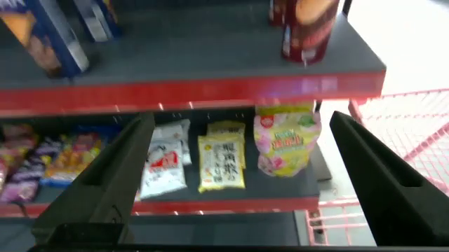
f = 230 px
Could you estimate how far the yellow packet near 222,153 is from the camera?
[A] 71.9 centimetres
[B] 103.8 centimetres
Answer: [A] 71.9 centimetres
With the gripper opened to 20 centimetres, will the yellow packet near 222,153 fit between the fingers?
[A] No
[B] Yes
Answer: [B] Yes
